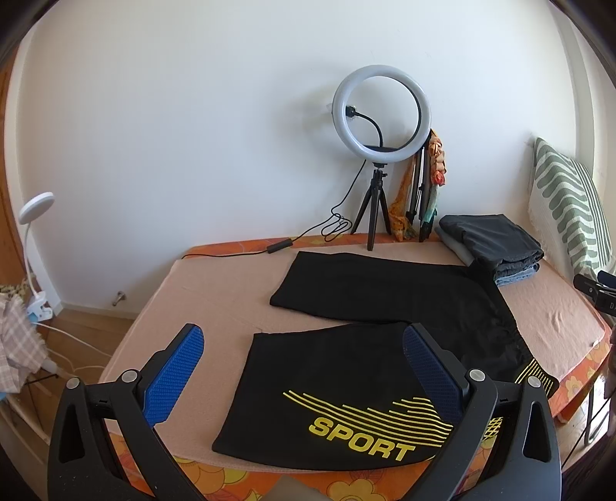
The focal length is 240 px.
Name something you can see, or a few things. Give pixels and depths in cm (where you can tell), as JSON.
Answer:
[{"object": "pinkish blanket", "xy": [200, 301], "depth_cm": 45.3}, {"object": "ring light", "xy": [381, 112]}, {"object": "striped pillow", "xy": [566, 200]}]

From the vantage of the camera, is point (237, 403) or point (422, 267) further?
point (422, 267)

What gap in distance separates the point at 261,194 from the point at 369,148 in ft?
1.043

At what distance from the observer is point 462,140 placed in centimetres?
54.4

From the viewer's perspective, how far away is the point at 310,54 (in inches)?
17.79

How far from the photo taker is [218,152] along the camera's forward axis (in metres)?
0.581

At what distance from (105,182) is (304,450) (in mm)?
939

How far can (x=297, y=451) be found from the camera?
193 mm

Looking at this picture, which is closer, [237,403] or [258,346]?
[237,403]

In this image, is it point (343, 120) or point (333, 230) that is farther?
point (333, 230)

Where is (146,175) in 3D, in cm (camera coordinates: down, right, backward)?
(-25.0, -49.3, -60.0)

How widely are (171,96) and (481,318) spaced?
91.8cm

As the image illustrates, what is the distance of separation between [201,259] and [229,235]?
0.129 metres

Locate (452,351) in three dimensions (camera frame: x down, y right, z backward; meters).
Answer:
(0.143, 0.222, -0.280)

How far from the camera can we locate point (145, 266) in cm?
75.9

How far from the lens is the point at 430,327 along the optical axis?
0.328 m

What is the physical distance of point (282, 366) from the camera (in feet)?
0.995

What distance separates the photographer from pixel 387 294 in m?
0.421
